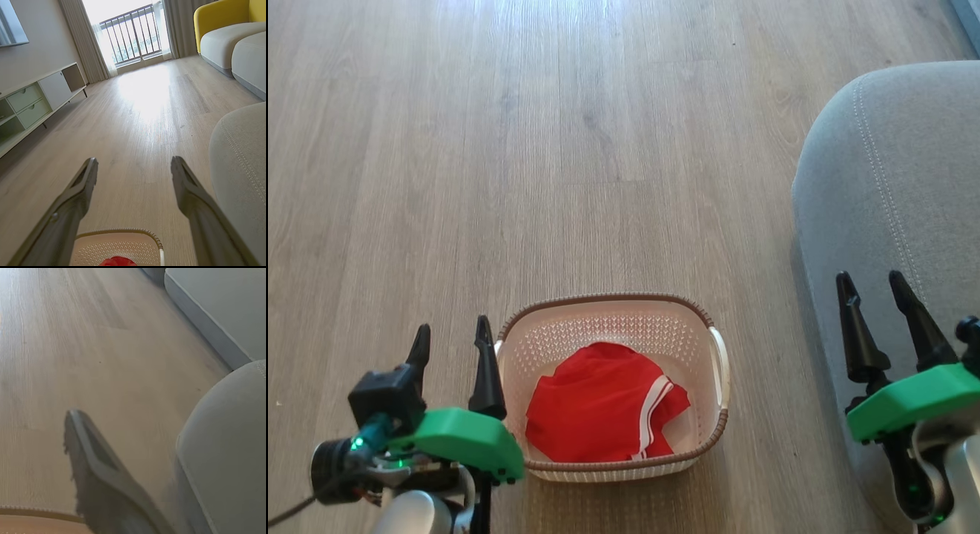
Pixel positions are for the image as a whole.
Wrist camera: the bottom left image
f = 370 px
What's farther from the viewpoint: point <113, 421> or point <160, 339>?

point <160, 339>

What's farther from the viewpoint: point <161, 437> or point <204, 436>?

point <161, 437>

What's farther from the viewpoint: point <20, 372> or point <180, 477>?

point <20, 372>

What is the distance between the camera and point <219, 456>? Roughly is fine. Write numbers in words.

sixty-six centimetres

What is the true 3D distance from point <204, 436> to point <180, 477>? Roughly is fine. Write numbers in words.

eleven centimetres

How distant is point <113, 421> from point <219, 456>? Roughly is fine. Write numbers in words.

thirty-four centimetres

